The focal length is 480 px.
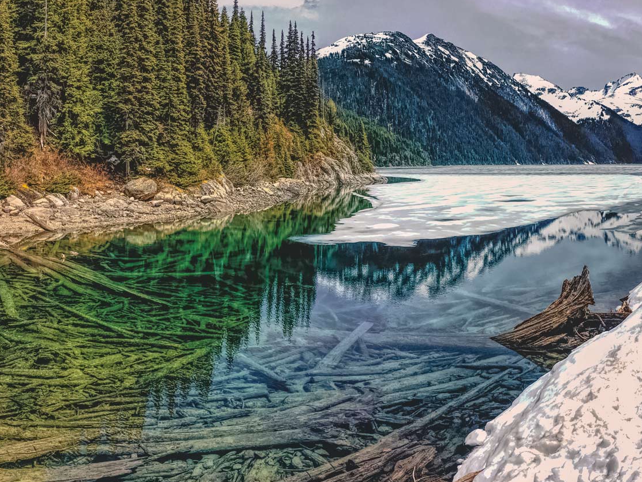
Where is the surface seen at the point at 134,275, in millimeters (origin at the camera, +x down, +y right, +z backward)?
(1277, -6953, -17751)

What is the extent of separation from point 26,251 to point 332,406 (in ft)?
59.6

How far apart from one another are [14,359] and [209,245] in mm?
15140

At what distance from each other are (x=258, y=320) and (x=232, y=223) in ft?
69.2

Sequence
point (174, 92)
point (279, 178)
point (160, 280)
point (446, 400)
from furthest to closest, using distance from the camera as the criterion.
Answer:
point (279, 178)
point (174, 92)
point (160, 280)
point (446, 400)

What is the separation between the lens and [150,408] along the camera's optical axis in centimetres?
791

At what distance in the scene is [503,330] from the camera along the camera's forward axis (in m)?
11.9

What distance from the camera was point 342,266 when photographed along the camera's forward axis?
19.5m

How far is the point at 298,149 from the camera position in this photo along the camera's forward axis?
64453 millimetres

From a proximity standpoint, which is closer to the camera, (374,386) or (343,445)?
(343,445)

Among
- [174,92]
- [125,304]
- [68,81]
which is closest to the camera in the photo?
[125,304]

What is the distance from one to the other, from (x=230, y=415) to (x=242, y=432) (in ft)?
1.91

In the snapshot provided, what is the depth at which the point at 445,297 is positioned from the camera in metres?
15.0

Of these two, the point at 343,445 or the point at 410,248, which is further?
the point at 410,248

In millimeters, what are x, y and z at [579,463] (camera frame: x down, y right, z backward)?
(2019, 2349, -4412)

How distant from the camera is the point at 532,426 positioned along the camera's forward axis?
510 cm

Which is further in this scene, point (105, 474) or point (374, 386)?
point (374, 386)

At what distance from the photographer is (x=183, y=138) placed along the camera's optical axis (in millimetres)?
38709

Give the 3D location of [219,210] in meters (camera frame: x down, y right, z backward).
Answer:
(-2.50, -8.37, -39.41)

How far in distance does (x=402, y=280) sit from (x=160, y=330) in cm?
871

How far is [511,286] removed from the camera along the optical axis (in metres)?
16.4

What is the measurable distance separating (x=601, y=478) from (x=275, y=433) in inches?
175

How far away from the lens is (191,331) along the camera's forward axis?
467 inches
